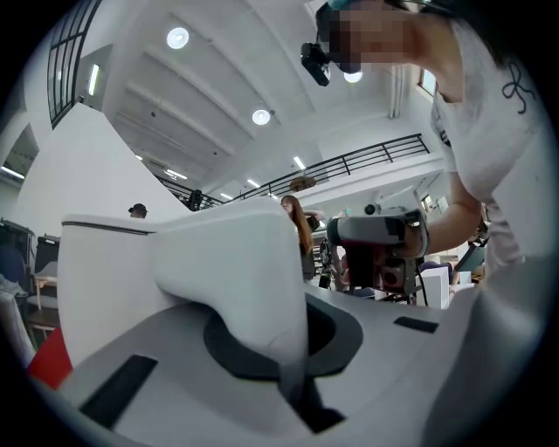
The kettle at pixel (231, 271) sits 0.06 m from the camera.
The estimated distance from the kettle at pixel (231, 271) to point (274, 149) is 4.76 m.
The depth at point (167, 141) is 3.30 m.
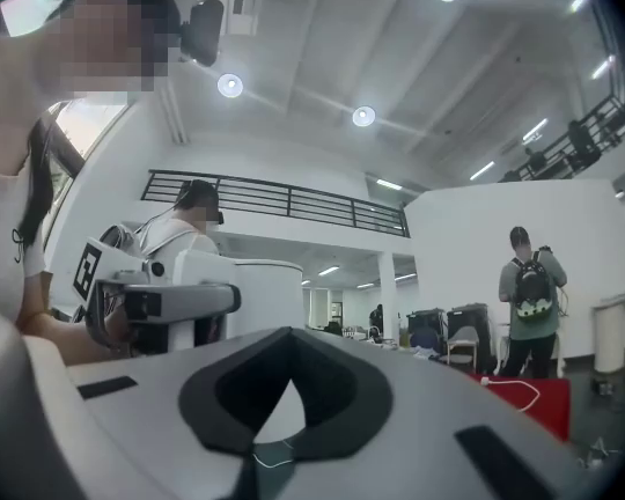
Point (325, 251) sits 3.86 m from the camera.
The estimated distance from point (325, 125) to point (314, 167) is 1.10 m.
The depth at point (314, 167) is 3.88 m.
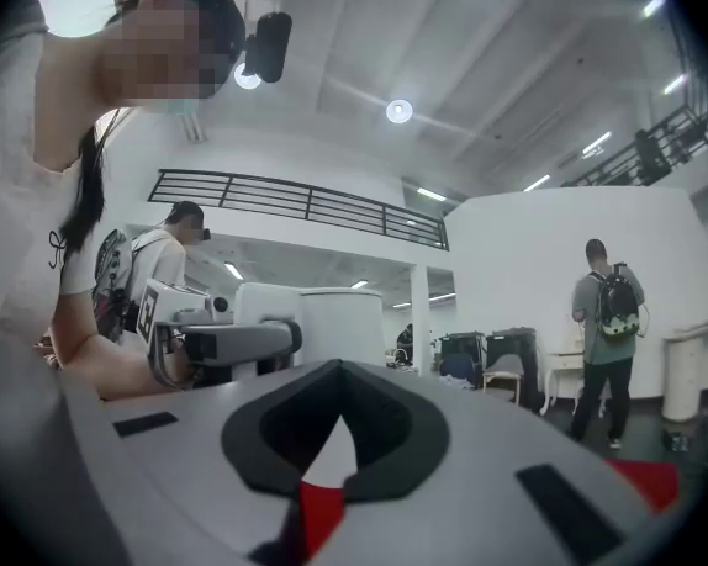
The kettle at pixel (336, 322) sits 0.25 m from the camera.
The estimated distance from the kettle at pixel (336, 322) to point (339, 257) is 2.96 m.
The depth at point (443, 135) is 3.22 m.
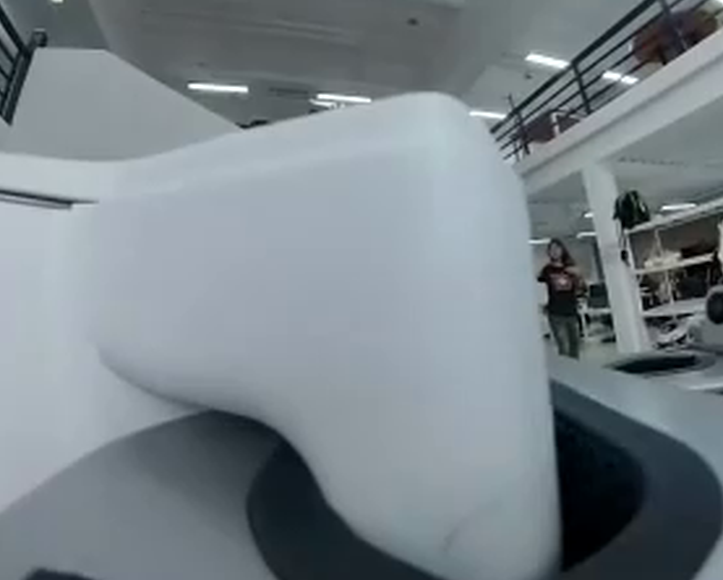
The kettle at pixel (163, 317) sits 0.09 m from the camera.
The estimated distance from point (301, 273) to the kettle at pixel (163, 317) is 0.04 m.
The depth at point (632, 296) is 3.21 m.
